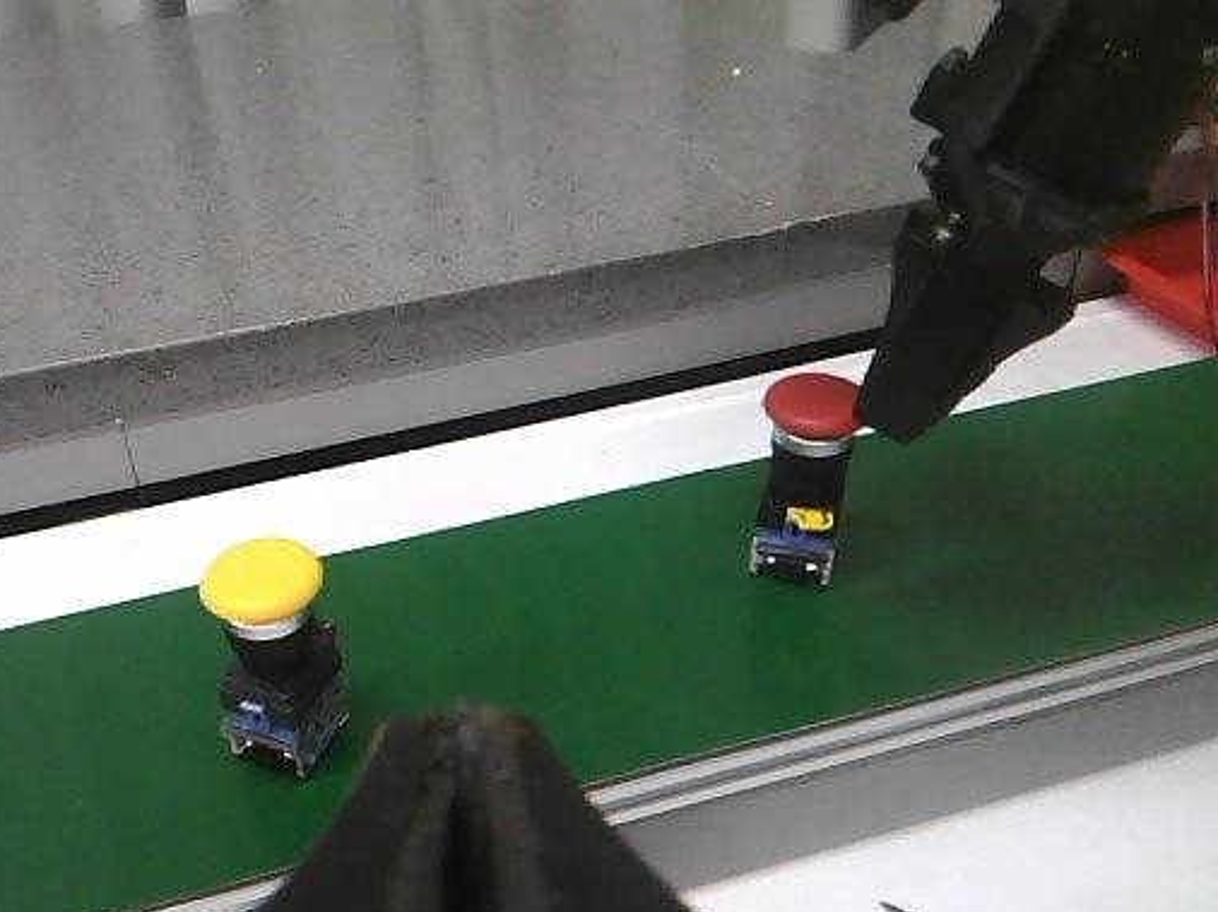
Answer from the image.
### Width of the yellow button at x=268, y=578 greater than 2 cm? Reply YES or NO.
YES

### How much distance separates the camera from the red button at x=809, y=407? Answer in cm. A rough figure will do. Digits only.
42

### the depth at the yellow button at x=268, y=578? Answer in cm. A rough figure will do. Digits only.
36

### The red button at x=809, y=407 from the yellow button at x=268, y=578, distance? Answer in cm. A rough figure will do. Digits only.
20

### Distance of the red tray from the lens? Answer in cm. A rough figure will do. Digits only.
75

